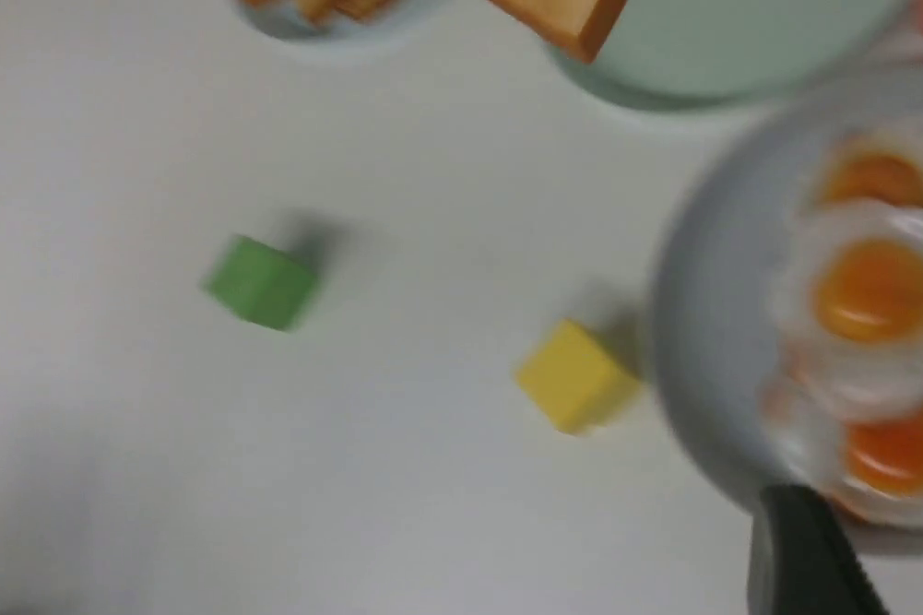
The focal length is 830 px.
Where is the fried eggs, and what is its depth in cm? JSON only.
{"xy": [879, 294], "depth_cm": 30.7}
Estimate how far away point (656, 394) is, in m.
0.339
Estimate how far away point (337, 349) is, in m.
0.429
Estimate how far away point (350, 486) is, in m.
0.408
